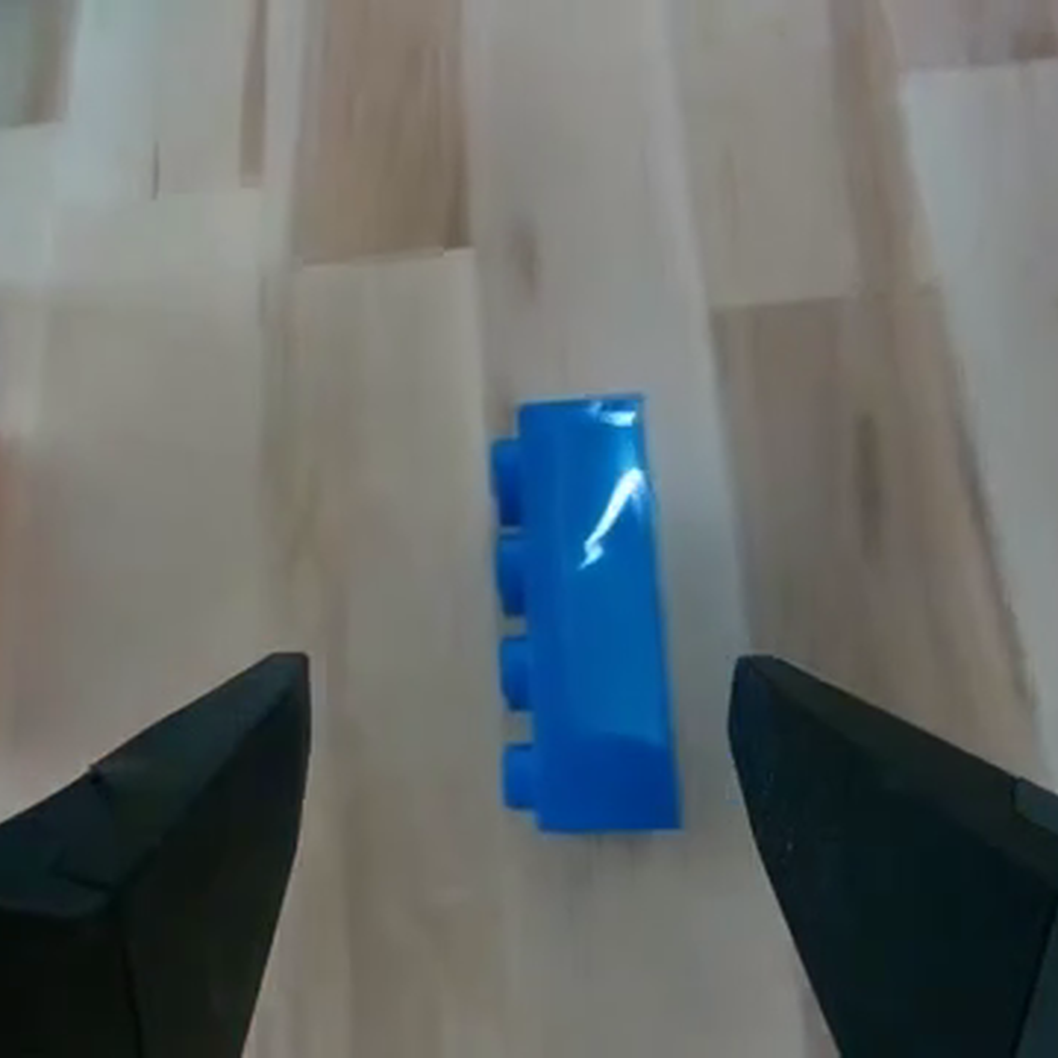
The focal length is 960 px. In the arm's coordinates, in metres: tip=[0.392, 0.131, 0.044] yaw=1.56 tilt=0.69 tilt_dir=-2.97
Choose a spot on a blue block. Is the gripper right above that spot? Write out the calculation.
Blue block: pixel (589, 615)
Going straight down, the gripper lands at: (550, 732)
Gap right in the picture ≈ 0.007 m
Gap up in the picture ≈ 0.017 m
Picture right, in the arm's axes = (cos(yaw), sin(yaw)) = (cos(1.56), sin(1.56)) = (0.011, 1.000)
Picture up, in the arm's axes = (-sin(yaw), cos(yaw)) = (-1.000, 0.011)
Move = gap right × picture right + gap up × picture up = 0.007 × (0.011, 1.000) + 0.017 × (-1.000, 0.011) = (-0.017, 0.007) m
New position = tip + move = (0.392, 0.131) + (-0.017, 0.007) = (0.375, 0.138) m
Length of the move = √((-0.017)² + 0.007²) = 0.018 m
Lined up (within 0.02 m)? 0.018 < 0.02, so yes
